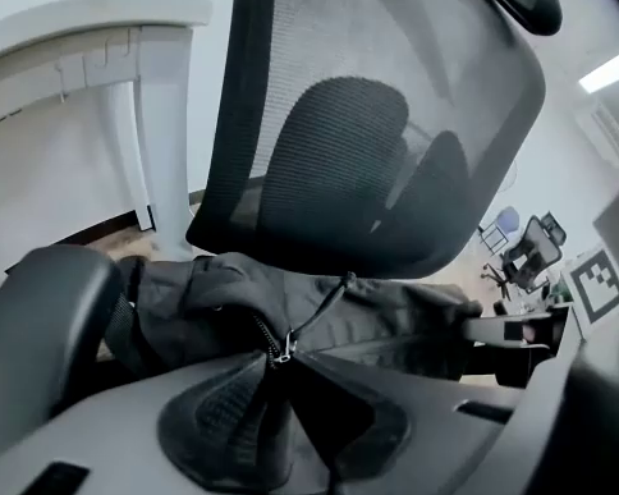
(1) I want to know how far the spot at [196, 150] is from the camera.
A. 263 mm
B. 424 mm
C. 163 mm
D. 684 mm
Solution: D. 684 mm
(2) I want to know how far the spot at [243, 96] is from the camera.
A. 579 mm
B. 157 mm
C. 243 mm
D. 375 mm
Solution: B. 157 mm
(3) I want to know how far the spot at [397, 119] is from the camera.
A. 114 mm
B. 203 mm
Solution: B. 203 mm
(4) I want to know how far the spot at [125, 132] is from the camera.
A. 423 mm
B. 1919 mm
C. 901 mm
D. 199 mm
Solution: A. 423 mm
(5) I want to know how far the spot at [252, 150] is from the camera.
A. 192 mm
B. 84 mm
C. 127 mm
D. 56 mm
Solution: A. 192 mm
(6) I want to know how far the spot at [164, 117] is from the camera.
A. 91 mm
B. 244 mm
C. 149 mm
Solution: C. 149 mm
